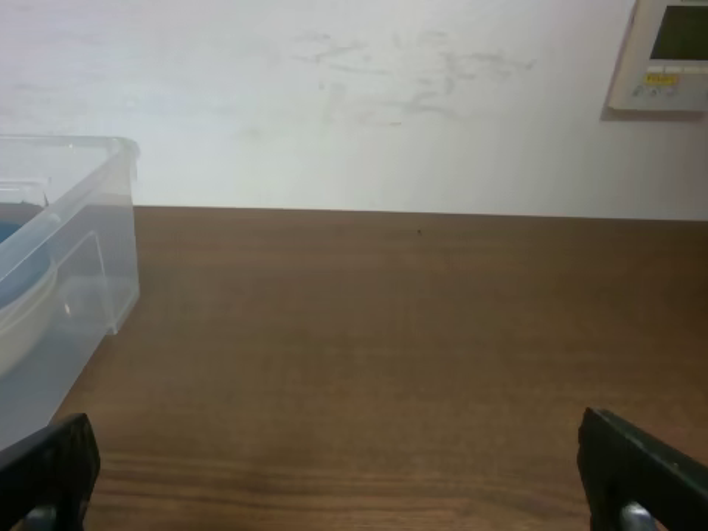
Input: Is the spot at pixel [285, 140] set back farther from the camera than the spot at pixel [533, 428]?
Output: yes
Input: Depth of the wall control panel @ [705, 53] from the viewer? Roughly is fine. Tell me briefly.
Output: It's about 528 mm away.
Input: Estimate depth: the spot at pixel [683, 90]. Roughly is fine. Tell me briefly.
Output: About 549 mm from the camera.
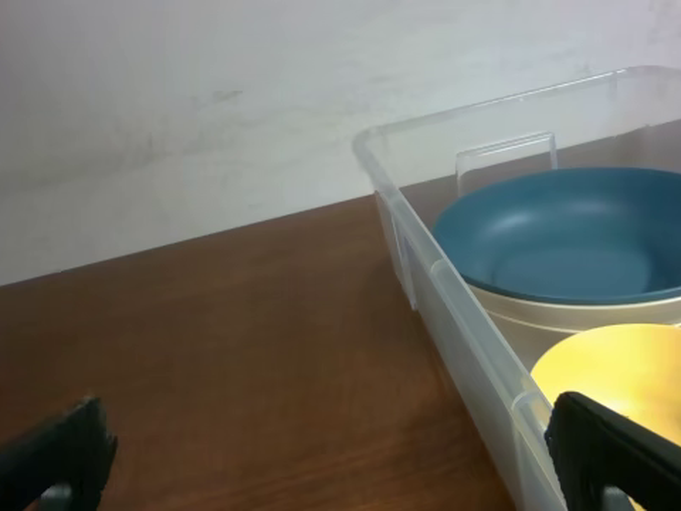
Input: Is the container wall @ [449, 307] set back farther from the camera than the spot at pixel [529, 112]?
Output: no
Input: Depth of the spot at pixel [26, 290] from the viewer? Roughly is fine. Tell me briefly.
Output: It's about 595 mm away.
Input: Estimate depth: the blue bowl @ [599, 254]. Roughly is fine. Tell me briefly.
Output: About 372 mm from the camera.
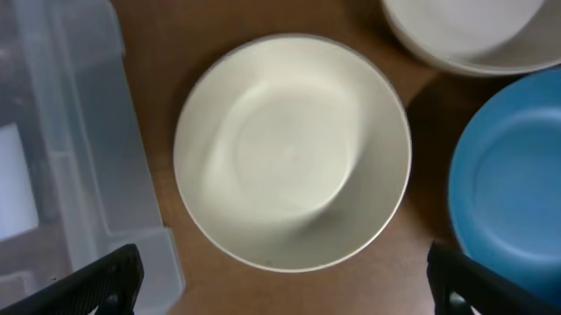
Input: Depth of the cream bowl @ [291, 150] from the viewer? Roughly is fine. Tell me briefly.
Output: It's about 292 mm away.
Input: Estimate depth: the spot at pixel [170, 176]. Roughly is fine. Tell me briefly.
Output: About 305 mm from the camera.
